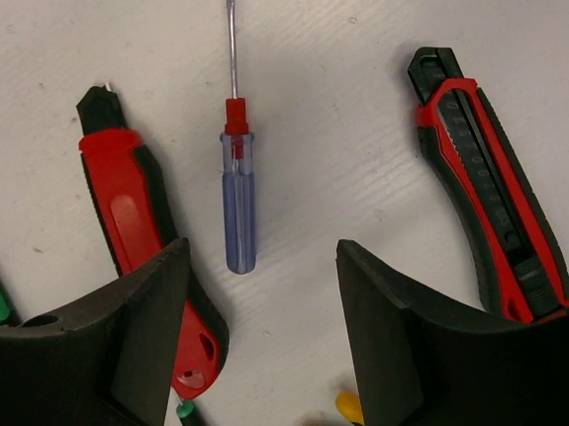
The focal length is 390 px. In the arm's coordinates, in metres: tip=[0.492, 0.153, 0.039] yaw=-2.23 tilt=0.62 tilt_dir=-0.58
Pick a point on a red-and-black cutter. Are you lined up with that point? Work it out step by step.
Red-and-black cutter: at (521, 270)
Going straight down, the gripper lands at: (266, 217)
Offset right in the picture ~ 0.121 m
Offset up in the picture ~ -0.021 m
Picture right, in the arm's axes = (cos(yaw), sin(yaw)) = (cos(-2.23), sin(-2.23)) = (-0.612, -0.790)
Picture up, in the arm's axes = (-sin(yaw), cos(yaw)) = (0.790, -0.612)
Move = offset right * picture right + offset up * picture up = 0.121 * (-0.612, -0.790) + (-0.021) * (0.790, -0.612) = (-0.091, -0.083) m
New position = tip + move = (0.492, 0.153) + (-0.091, -0.083) = (0.401, 0.070) m
Distance to move = sqrt((-0.091)**2 + (-0.083)**2) = 0.123 m
Lined up (within 0.02 m)? 0.123 >= 0.02, so no
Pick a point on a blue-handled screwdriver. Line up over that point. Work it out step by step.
Blue-handled screwdriver: at (237, 179)
Going straight down, the gripper lands at: (266, 217)
Offset right in the picture ~ -0.012 m
Offset up in the picture ~ 0.021 m
Picture right, in the arm's axes = (cos(yaw), sin(yaw)) = (cos(-2.23), sin(-2.23)) = (-0.612, -0.790)
Picture up, in the arm's axes = (-sin(yaw), cos(yaw)) = (0.790, -0.612)
Move = offset right * picture right + offset up * picture up = -0.012 * (-0.612, -0.790) + 0.021 * (0.790, -0.612) = (0.024, -0.003) m
New position = tip + move = (0.492, 0.153) + (0.024, -0.003) = (0.516, 0.150) m
Distance to move = sqrt(0.024**2 + (-0.003)**2) = 0.024 m
Lined up before the move (within 0.02 m)? 0.024 >= 0.02, so no
